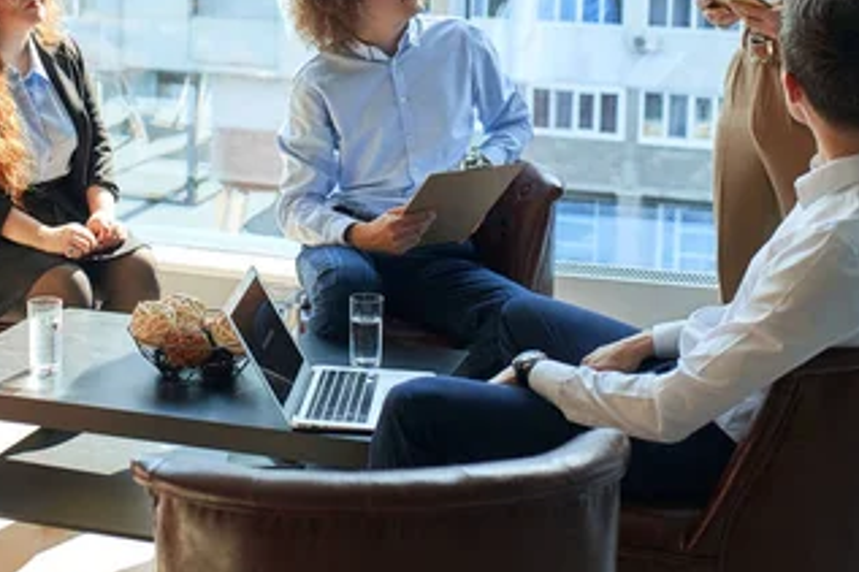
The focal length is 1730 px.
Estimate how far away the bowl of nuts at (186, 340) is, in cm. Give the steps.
Edges: (131, 338), (240, 338)
Actual span ≈ 19.6 cm
Span in pixels = 240 - 131 = 109 px
Depth = focal length × actual span / span in pixels = 1730 × 19.6 / 109 = 311.1 cm
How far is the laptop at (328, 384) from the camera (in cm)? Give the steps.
Edges: (249, 271), (427, 375)
Actual span ≈ 37.3 cm
Span in pixels = √((427 - 249)² + (375 - 271)²) = 206 px
Depth = focal length × actual span / span in pixels = 1730 × 37.3 / 206 = 313.2 cm
